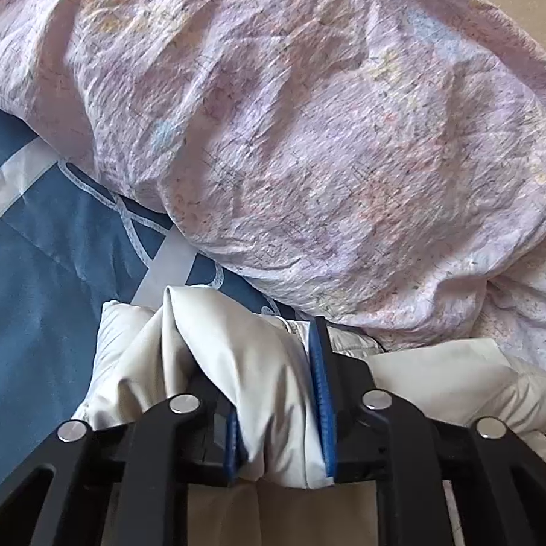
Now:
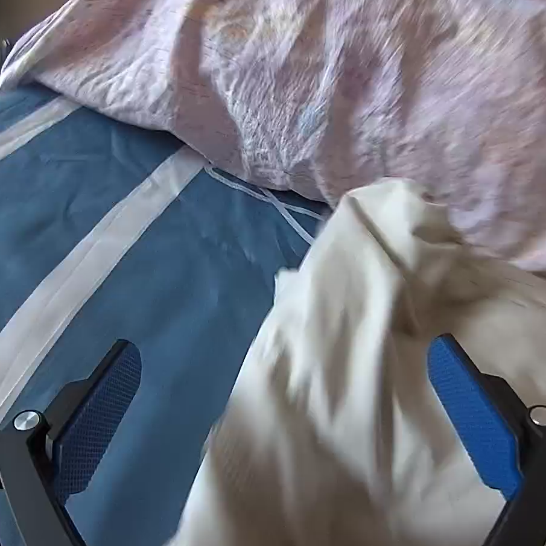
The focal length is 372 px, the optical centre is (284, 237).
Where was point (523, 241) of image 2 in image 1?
[379, 297]
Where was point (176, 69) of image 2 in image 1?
[39, 55]
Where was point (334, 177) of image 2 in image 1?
[180, 201]
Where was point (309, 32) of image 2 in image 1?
[187, 36]
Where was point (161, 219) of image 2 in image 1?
out of view
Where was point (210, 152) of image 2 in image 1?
[63, 149]
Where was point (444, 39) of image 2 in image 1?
[344, 68]
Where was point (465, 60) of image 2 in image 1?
[360, 97]
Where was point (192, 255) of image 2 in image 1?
[21, 270]
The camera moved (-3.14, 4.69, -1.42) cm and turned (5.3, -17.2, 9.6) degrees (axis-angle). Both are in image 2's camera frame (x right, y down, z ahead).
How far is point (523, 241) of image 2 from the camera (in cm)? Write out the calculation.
Same point in image 1: (379, 297)
Lens distortion: too large to triangulate
Estimated depth ≈ 25.0 cm
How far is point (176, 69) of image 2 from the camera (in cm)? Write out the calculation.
Same point in image 1: (39, 55)
Lens distortion: too large to triangulate
Estimated depth ≈ 24.2 cm
